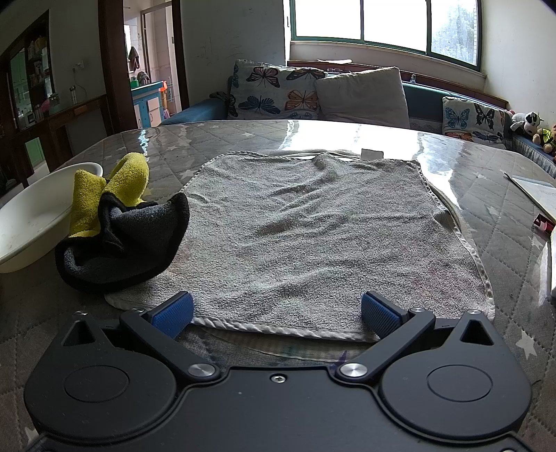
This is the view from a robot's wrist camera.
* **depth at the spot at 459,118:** 1353 millimetres
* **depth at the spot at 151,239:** 152 millimetres
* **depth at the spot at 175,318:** 110 millimetres
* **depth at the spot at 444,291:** 151 millimetres
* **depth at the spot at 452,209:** 229 millimetres
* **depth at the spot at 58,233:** 172 millimetres
